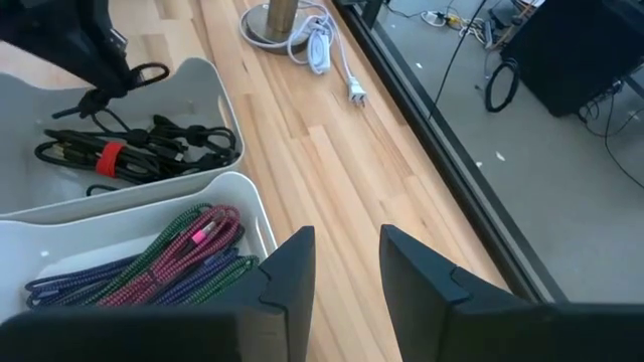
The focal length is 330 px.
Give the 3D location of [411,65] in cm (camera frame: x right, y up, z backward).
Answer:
(55.7, 71.3, -198.4)

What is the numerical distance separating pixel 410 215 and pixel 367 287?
0.109m

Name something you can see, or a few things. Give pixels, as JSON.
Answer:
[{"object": "red tie", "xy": [109, 157]}]

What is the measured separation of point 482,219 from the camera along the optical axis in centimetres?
40.8

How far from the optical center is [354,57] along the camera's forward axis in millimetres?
523

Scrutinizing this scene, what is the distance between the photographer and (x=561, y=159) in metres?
1.922

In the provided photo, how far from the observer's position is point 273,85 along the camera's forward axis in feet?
1.472

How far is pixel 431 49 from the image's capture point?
2130 millimetres

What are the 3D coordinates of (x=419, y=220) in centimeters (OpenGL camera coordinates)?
(12.2, -4.7, -40.1)

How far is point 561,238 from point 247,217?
6.073ft

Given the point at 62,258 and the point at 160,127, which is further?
the point at 160,127

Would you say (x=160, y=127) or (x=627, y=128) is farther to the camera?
(x=627, y=128)

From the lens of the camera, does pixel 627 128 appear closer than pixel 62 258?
No

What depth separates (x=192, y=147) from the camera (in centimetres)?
33.2

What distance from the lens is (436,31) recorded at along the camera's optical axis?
2.246 meters

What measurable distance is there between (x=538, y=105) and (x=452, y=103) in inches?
27.59

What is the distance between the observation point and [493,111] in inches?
76.04

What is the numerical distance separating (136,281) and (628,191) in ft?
8.525
